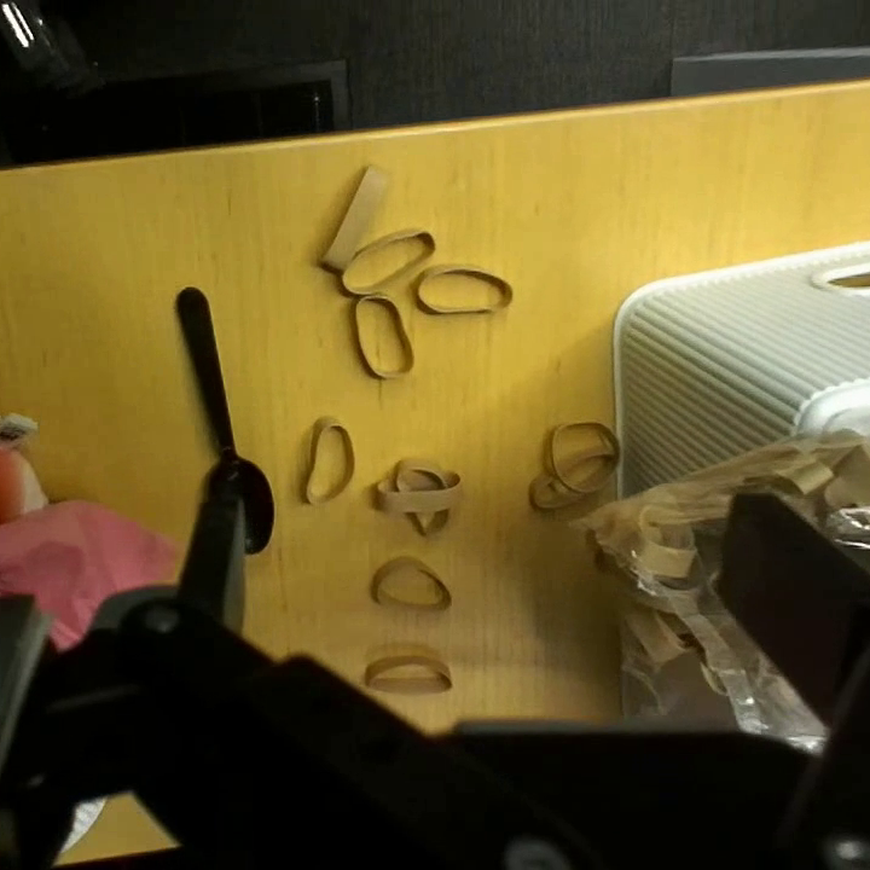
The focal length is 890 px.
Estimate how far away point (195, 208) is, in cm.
45.7
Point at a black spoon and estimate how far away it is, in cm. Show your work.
Pixel: (236, 473)
Edges: (176, 301), (260, 550)
Size in pixels = √((260 − 176)² + (550 − 301)²) = 263 px
True size ≈ 15.0 cm
Distance from the camera = focal length × true size / size in pixels = 890 × 15.0 / 263 = 50.8 cm
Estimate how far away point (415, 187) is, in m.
0.46
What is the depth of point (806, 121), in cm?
47.5
